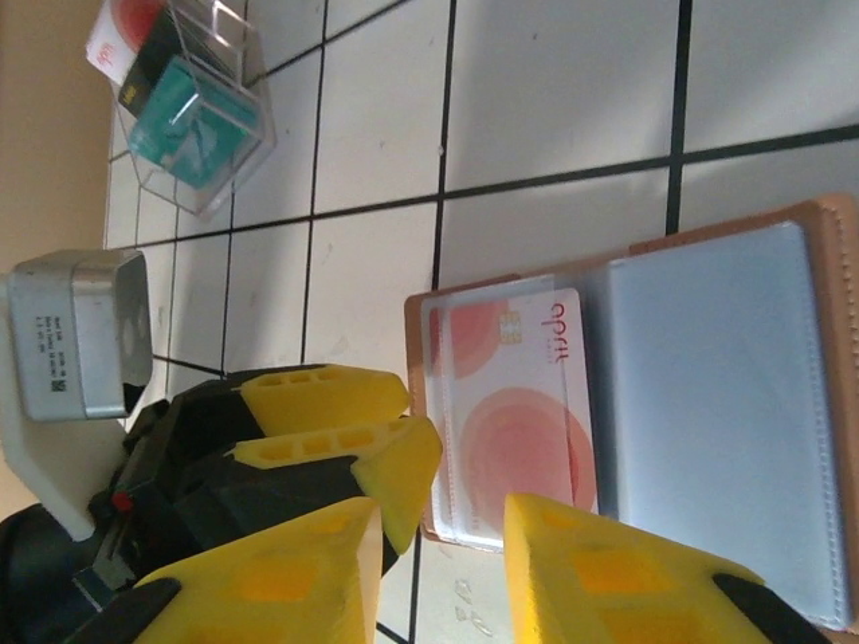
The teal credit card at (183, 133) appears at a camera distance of 33.2 centimetres.
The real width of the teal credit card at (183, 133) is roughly 6.0 centimetres.
